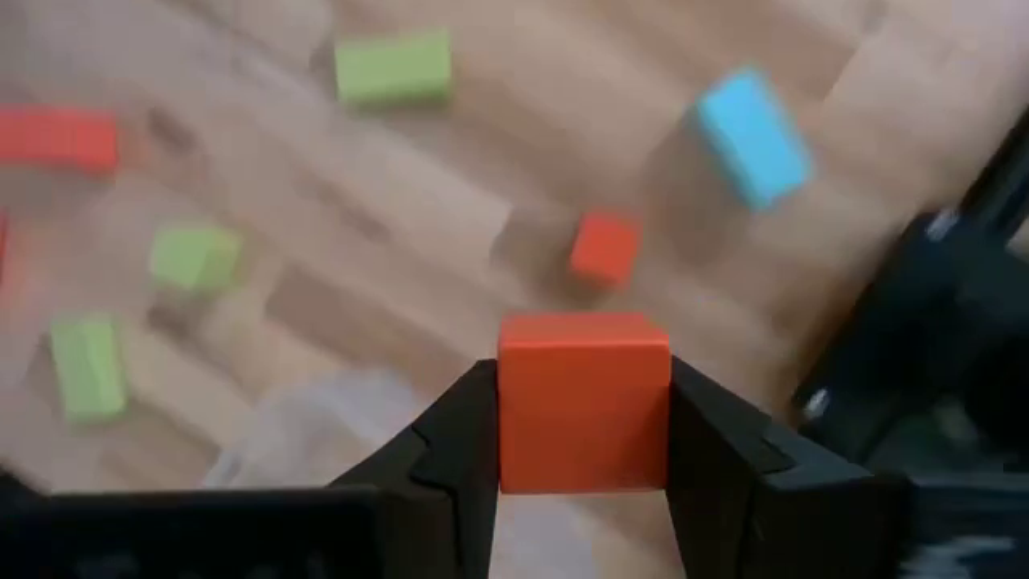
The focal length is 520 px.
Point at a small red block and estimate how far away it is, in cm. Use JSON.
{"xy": [606, 250], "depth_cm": 26.4}
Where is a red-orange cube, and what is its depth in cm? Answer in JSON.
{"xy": [582, 394], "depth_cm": 9.1}
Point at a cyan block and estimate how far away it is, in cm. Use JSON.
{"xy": [751, 137], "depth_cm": 25.2}
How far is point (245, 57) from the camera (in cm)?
30.1
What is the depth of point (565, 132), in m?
0.289
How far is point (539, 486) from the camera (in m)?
0.093
